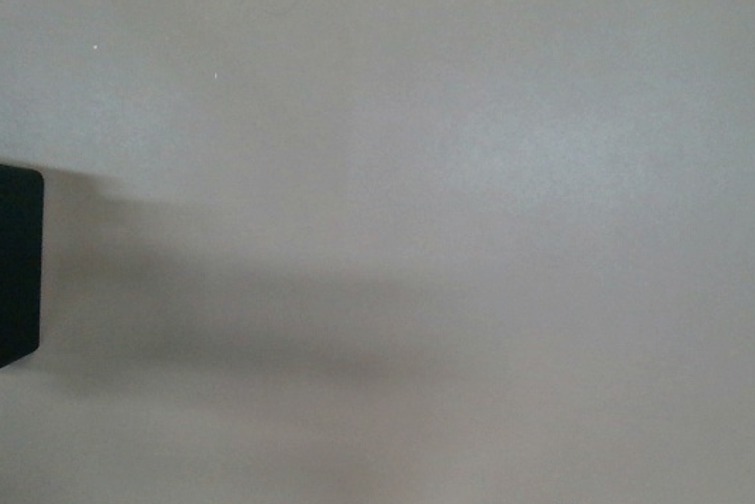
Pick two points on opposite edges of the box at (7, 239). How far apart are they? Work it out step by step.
Real span ≈ 22.2 cm
Edges: (7, 166), (7, 364)
Span in pixels = 364 − 166 = 198 px
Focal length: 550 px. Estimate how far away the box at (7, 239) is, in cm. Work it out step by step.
Distance from the camera = focal length × real span ÷ span in pixels = 550 × 22.2 ÷ 198 = 61.7 cm
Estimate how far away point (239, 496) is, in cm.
71.4
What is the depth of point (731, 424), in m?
0.665
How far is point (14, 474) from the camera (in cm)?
72.2
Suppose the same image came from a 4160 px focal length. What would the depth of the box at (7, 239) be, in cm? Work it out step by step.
Distance from the camera = focal length × real span ÷ span in pixels = 4160 × 22.2 ÷ 198 = 466.4 cm
